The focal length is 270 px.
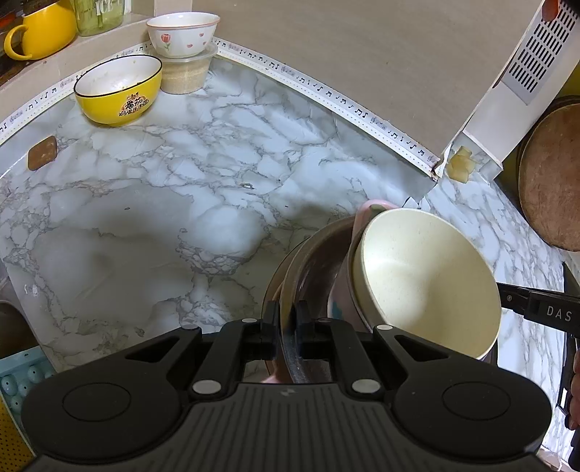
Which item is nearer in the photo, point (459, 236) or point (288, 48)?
point (459, 236)

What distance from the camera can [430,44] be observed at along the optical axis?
0.673 ft

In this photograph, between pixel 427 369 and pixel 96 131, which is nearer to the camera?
pixel 427 369

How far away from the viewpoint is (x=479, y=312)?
0.483 ft

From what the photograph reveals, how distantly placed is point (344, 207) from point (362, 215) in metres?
0.145

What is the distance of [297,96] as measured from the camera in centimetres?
34.5

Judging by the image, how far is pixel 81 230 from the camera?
224 millimetres

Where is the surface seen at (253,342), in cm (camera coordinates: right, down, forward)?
(-1.2, 3.7, 9.5)

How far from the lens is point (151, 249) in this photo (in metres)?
0.235

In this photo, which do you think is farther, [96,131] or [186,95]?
[186,95]

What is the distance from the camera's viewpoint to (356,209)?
0.317 metres

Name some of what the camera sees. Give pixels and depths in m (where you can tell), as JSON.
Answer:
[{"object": "steel bowl", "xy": [307, 269]}, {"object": "round wooden board", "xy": [551, 174]}, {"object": "white flowered bowl", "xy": [181, 32], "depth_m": 0.259}, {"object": "yellow bowl", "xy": [120, 90]}, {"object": "tilted pink bowl", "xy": [361, 218], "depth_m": 0.171}, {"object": "marble counter", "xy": [144, 218], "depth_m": 0.249}]

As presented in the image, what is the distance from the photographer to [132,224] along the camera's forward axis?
9.52 inches

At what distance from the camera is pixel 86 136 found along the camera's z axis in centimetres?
28.5

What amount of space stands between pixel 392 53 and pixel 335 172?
17.2cm

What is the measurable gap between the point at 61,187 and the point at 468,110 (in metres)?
0.489

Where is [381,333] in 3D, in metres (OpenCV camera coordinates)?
(0.033, 0.032, 0.087)

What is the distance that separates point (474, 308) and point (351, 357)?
0.138 m
